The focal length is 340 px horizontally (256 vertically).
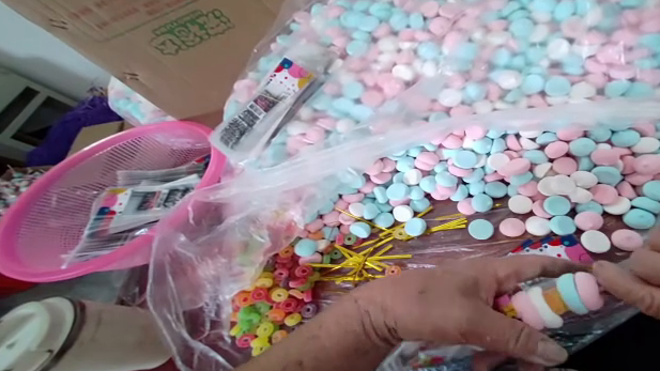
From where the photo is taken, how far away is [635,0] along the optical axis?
0.820ft

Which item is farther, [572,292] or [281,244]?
[281,244]

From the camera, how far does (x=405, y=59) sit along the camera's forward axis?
0.36 meters

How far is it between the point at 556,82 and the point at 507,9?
0.12 metres

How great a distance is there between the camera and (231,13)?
49.3 cm

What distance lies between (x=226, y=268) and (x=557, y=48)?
0.46m

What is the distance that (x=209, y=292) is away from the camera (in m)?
0.41

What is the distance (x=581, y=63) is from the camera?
27.9 cm

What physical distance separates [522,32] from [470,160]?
0.20m

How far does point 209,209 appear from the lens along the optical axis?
43.1 cm

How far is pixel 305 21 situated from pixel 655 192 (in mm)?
505

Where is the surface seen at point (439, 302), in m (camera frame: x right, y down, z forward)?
(0.063, 0.088, 0.195)

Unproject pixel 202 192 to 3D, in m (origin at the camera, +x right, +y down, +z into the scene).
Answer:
(-0.120, 0.006, 0.406)

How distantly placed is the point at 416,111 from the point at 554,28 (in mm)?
192

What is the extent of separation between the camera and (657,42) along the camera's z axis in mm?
240

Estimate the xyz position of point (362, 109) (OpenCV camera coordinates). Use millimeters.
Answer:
(38, -118, 390)

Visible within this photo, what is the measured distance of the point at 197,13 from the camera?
49.4 cm

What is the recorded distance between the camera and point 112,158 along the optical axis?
1642 millimetres

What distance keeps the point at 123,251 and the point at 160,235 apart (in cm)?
9.1
